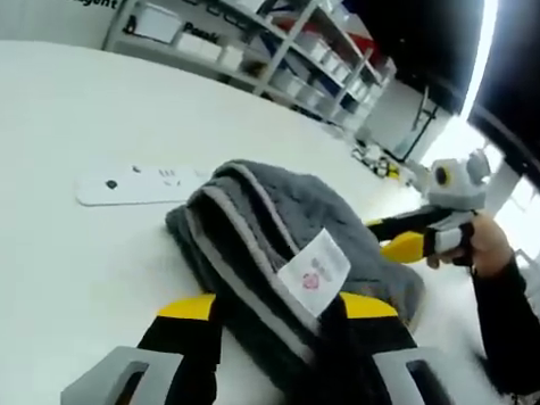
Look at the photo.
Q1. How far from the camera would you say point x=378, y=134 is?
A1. 535.7cm

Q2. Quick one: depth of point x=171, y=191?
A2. 20.2cm

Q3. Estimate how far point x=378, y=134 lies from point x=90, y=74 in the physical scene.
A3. 604.0cm

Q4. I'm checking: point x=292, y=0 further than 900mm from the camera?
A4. Yes

